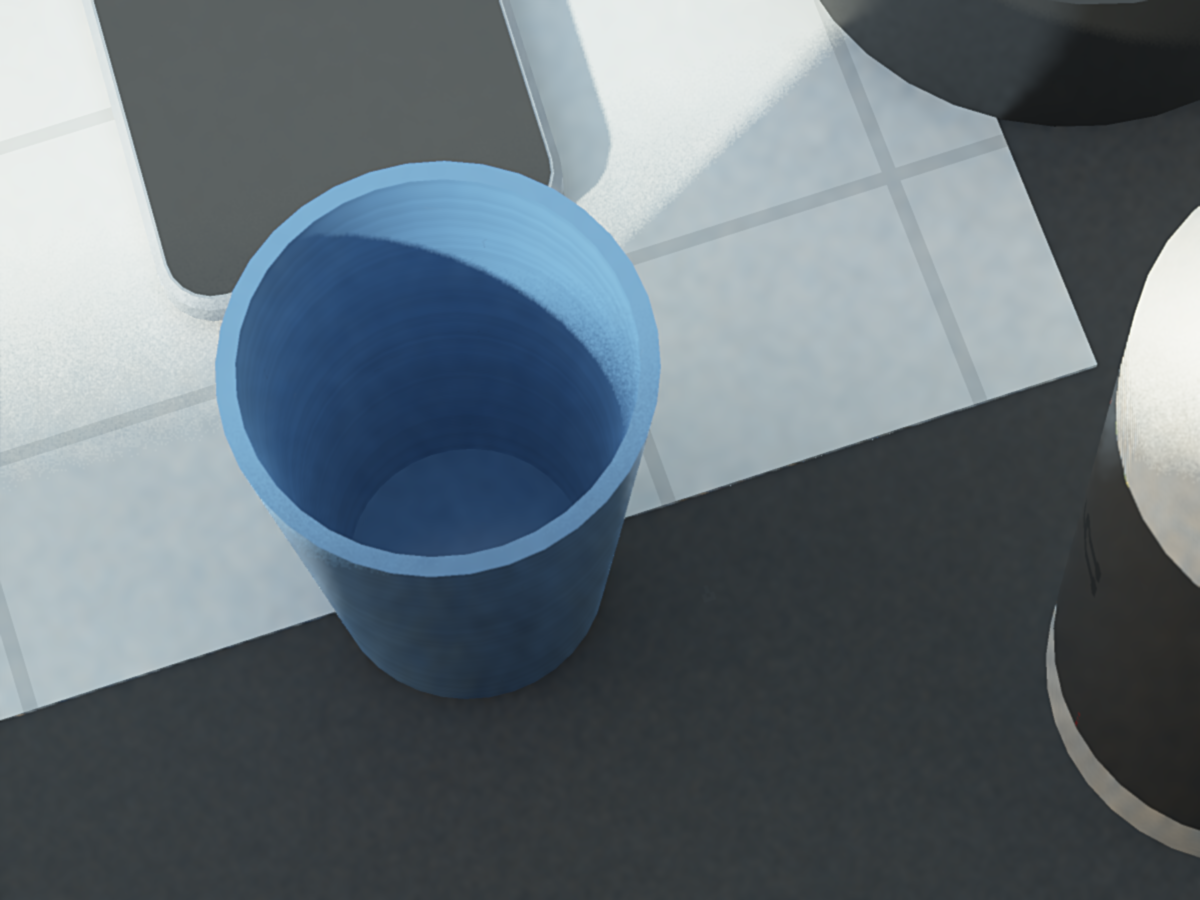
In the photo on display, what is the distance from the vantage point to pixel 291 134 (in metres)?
0.708

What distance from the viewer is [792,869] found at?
670 mm

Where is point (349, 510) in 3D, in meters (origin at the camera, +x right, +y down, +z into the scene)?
(-0.042, 0.010, 0.681)

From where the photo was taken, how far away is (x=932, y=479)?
0.694 metres

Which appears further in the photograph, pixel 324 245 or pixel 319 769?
pixel 319 769

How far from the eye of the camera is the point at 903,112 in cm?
71.7

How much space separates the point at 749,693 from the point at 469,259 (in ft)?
0.319

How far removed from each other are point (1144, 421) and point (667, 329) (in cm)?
16.8

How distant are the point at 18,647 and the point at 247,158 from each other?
9.5 cm

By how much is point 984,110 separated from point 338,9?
0.116 m

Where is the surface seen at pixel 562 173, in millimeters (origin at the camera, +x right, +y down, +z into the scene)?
(-7, -49, 714)

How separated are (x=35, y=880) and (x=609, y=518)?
0.130 metres

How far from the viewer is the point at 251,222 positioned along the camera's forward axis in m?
0.703

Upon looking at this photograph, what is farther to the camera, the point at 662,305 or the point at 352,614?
the point at 662,305

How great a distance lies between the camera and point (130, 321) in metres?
0.706

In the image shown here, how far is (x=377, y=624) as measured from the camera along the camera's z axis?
2.080 ft

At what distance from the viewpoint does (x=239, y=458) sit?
1.954 ft

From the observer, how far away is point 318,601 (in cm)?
68.7

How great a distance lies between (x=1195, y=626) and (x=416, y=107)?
198 mm

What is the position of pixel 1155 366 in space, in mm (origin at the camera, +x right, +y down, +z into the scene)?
(75, -11, 546)
